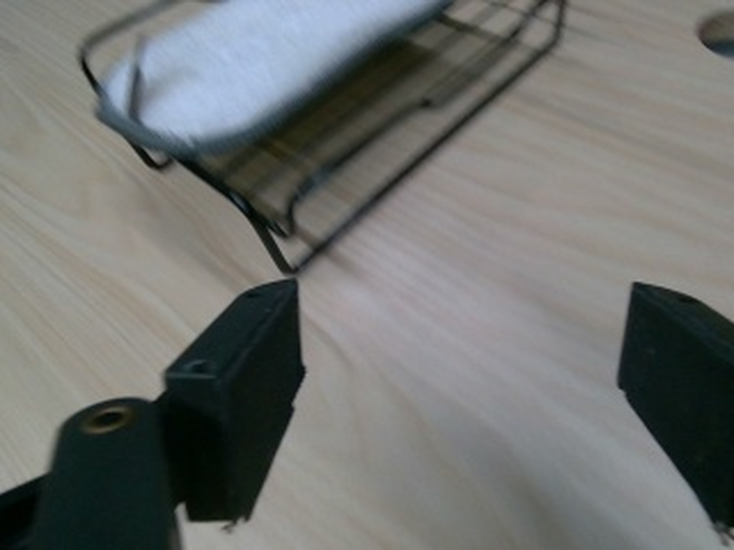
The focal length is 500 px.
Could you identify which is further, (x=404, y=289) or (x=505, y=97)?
(x=505, y=97)

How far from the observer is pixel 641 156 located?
0.682 ft

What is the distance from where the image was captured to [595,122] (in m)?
0.224

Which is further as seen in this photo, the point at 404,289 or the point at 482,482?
the point at 404,289

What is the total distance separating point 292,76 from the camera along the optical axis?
18.8 cm

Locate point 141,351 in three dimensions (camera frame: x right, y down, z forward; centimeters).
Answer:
(-8.7, 3.0, 20.1)

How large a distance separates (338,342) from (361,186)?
0.254 feet

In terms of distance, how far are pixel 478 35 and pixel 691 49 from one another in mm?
112

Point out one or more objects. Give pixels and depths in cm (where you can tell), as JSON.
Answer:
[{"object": "white oval plate", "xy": [260, 56], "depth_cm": 19.5}, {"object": "black wire basket", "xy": [319, 223]}]

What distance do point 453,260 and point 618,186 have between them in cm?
7.8

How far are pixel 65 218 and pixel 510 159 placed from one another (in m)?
0.213

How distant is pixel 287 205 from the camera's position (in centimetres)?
22.9

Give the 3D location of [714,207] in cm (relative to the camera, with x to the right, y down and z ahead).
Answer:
(13.9, -2.7, 18.6)

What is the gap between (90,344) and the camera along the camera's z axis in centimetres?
20.7

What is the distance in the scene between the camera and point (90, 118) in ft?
0.966

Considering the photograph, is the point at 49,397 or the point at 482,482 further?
the point at 49,397

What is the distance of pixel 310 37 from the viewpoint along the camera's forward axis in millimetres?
198

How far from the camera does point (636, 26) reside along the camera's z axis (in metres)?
0.260
